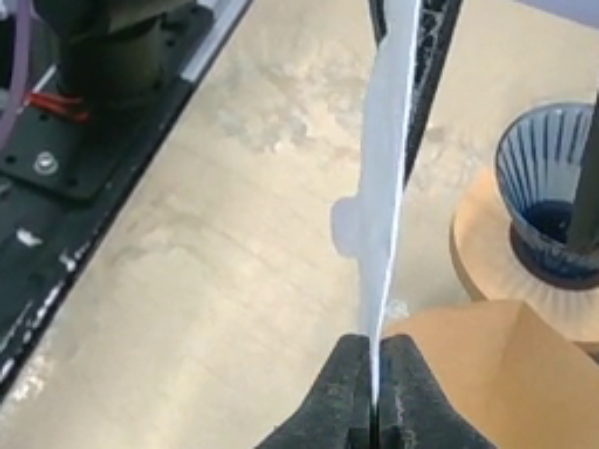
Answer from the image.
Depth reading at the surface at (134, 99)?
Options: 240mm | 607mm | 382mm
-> 607mm
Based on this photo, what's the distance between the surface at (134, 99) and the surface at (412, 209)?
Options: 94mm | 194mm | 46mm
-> 194mm
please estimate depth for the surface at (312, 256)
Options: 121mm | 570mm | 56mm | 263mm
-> 570mm
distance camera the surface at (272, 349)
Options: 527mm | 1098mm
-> 527mm
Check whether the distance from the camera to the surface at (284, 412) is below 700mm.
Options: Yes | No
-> Yes
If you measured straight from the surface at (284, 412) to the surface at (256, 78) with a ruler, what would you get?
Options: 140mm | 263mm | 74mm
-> 263mm
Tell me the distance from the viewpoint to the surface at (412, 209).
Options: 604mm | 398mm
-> 604mm
